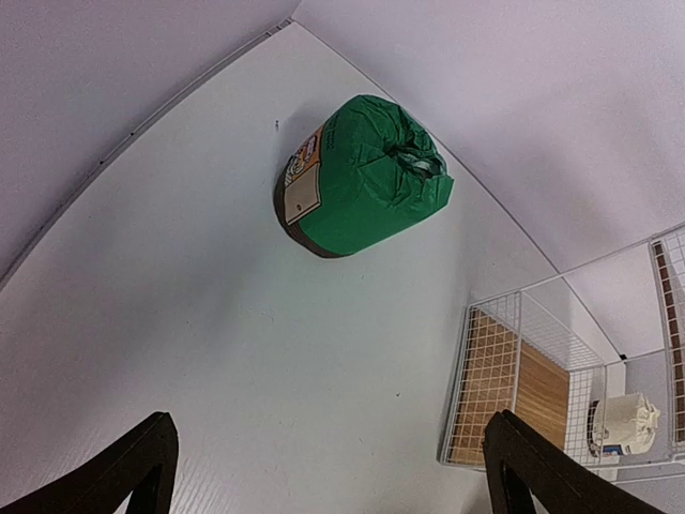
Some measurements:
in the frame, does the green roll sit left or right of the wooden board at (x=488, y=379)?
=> Left.
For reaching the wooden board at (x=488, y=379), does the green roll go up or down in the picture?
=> Down.
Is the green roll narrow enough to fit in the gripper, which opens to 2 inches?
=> No.
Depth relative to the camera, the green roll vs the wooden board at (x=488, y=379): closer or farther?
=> Closer.
